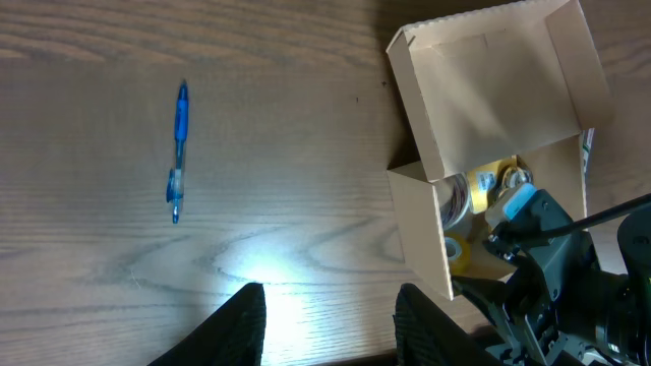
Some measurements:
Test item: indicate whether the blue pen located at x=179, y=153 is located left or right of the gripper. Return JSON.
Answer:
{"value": "left"}
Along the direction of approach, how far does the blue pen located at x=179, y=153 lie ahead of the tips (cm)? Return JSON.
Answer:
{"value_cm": 24.9}
